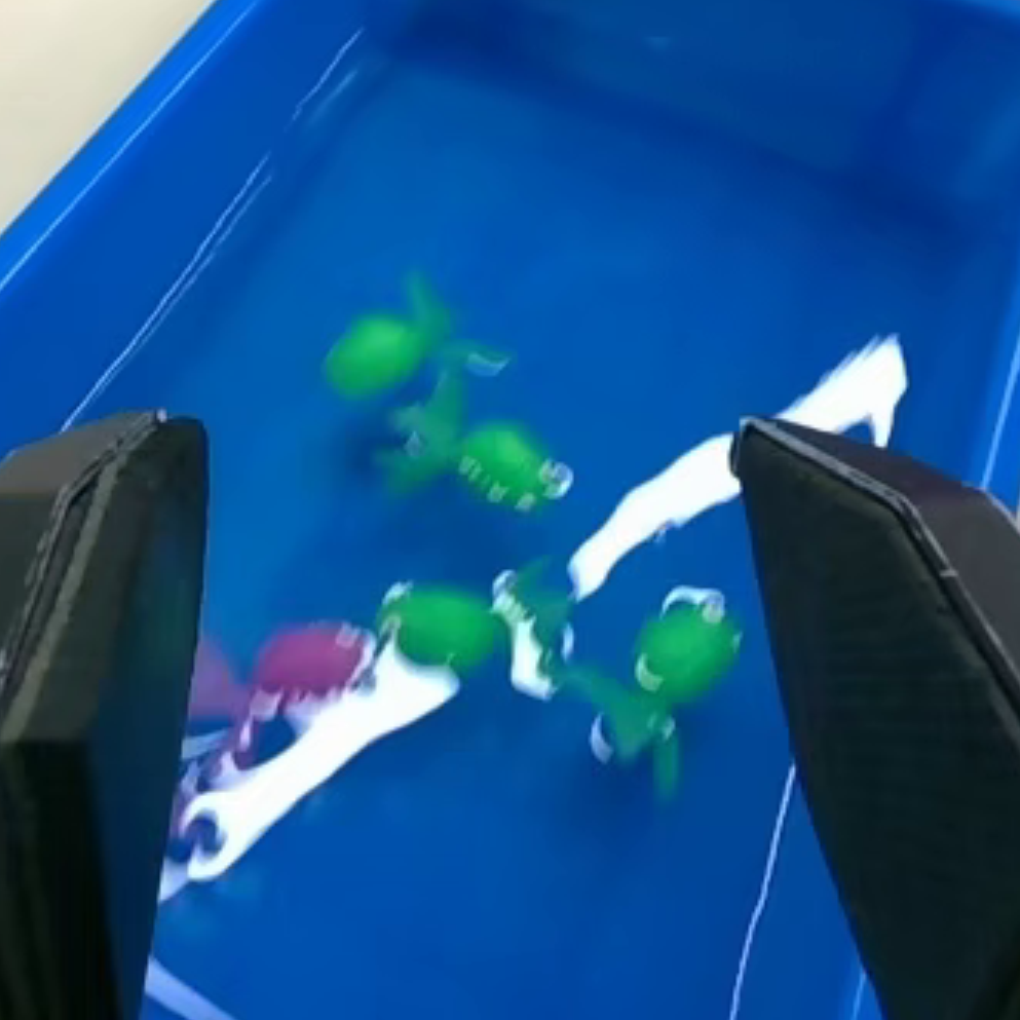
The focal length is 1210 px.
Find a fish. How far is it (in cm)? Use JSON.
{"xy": [445, 624], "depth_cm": 23.0}
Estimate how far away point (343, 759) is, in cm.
22.3
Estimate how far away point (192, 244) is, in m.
0.280
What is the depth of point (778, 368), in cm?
28.9
